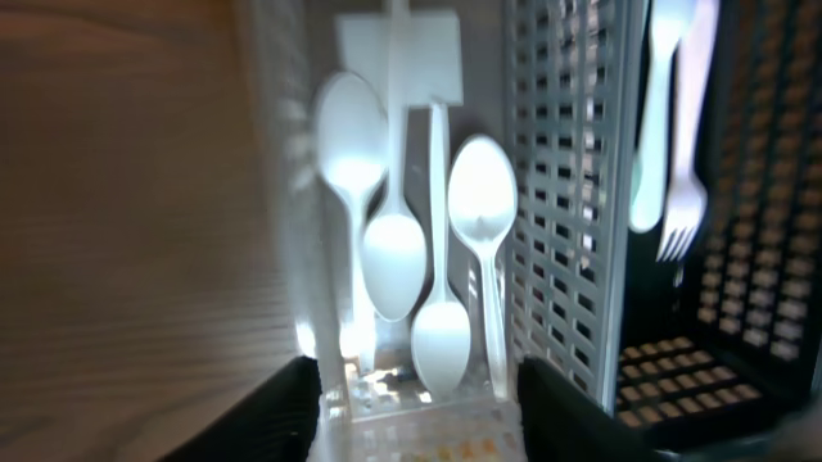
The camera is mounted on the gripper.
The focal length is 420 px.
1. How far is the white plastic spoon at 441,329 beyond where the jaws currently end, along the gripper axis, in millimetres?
125
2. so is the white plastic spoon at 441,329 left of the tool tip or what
No
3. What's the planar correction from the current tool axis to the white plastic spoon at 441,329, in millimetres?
17 to the right / 88 down
